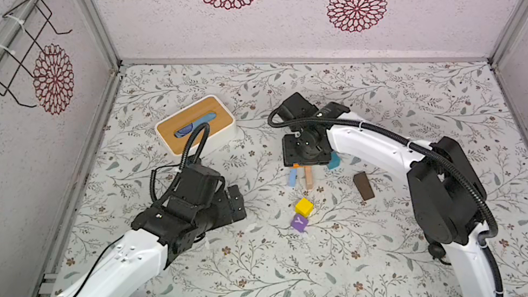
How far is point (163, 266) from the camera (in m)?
0.594
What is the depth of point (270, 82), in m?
1.188
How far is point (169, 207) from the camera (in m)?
0.659
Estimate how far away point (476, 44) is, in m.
1.258
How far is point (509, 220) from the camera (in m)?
0.918
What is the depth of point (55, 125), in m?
0.986
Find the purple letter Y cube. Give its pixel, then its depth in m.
(298, 222), 0.903 m
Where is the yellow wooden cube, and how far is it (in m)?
(304, 208), 0.921 m
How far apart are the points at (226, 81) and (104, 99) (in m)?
0.372
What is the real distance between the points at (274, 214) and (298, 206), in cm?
6.0
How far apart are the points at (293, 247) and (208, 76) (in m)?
0.567
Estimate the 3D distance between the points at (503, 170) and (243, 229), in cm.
65.4
